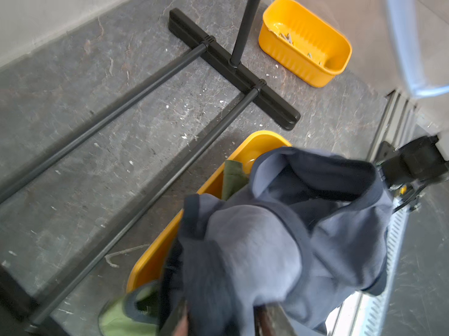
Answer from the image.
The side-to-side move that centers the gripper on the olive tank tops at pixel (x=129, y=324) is 0.108 meters left.
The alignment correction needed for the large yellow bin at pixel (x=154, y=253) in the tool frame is 0.099 meters left and 0.131 meters down.
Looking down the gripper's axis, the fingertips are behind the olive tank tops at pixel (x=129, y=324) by 0.075 meters.
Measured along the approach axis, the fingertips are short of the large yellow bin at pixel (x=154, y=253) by 0.149 meters.
